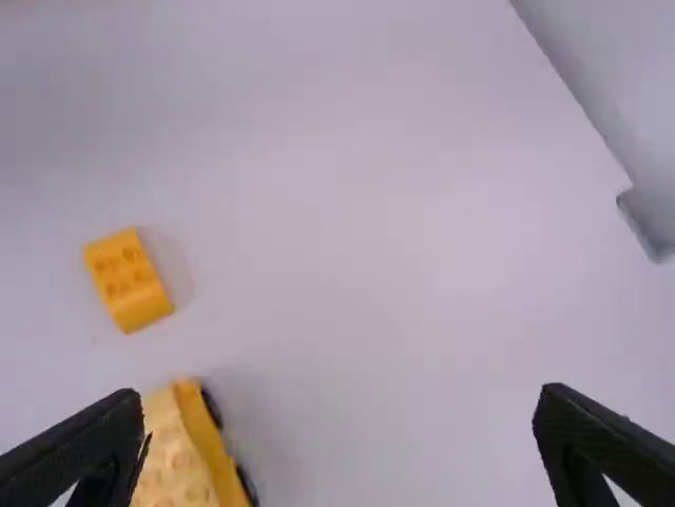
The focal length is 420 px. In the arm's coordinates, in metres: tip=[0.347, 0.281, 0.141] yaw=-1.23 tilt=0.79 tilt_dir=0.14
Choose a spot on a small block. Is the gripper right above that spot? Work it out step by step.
Small block: pixel (130, 279)
Where the gripper would land: (286, 399)
Offset right in the image ≈ -0.095 m
Offset up in the image ≈ 0.067 m
Image right, in the arm's axes = (cos(yaw), sin(yaw)) = (cos(-1.23), sin(-1.23)) = (0.334, -0.942)
Image up, in the arm's axes = (-sin(yaw), cos(yaw)) = (0.942, 0.334)
Move = offset right * image right + offset up * image up = -0.095 * (0.334, -0.942) + 0.067 * (0.942, 0.334) = (0.031, 0.112) m
Target = tip + move = (0.347, 0.281) + (0.031, 0.112) = (0.378, 0.393) m
Distance to move = sqrt(0.031^2 + 0.112^2) = 0.116 m
Lined up (within 0.02 m)? 0.116 >= 0.02, so no
